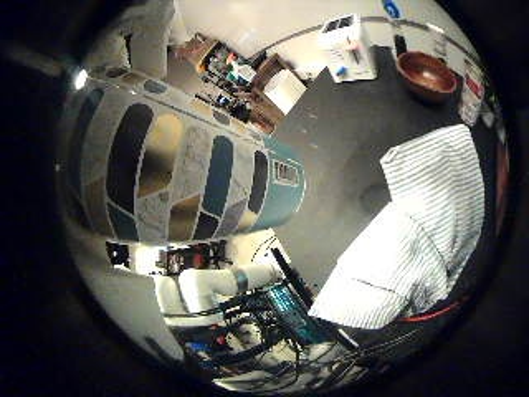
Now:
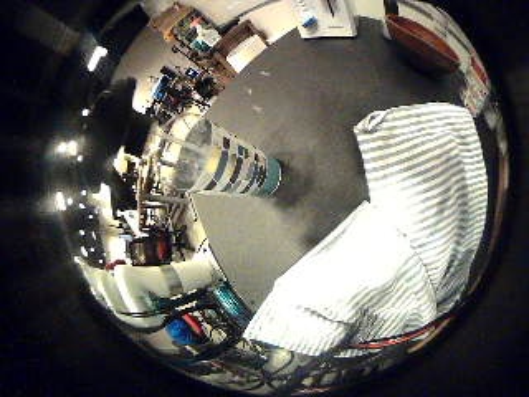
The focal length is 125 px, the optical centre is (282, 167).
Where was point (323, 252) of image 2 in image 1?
[364, 237]
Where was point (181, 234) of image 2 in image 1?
[218, 248]
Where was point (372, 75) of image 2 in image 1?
[390, 112]
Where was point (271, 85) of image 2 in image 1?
[318, 124]
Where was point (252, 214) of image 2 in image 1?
[316, 217]
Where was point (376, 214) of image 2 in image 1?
[395, 208]
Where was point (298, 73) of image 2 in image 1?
[337, 115]
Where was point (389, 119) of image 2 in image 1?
[402, 151]
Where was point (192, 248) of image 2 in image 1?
[229, 261]
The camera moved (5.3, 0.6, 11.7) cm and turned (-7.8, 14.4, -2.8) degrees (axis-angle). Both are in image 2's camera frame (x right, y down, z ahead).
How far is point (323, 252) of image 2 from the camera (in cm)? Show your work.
In image 1: (364, 237)
Lens distortion: too large to triangulate
Depth ≈ 13.2 cm
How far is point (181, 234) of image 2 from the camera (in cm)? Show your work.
In image 1: (218, 248)
Lens distortion: too large to triangulate
Depth ≈ 156.2 cm
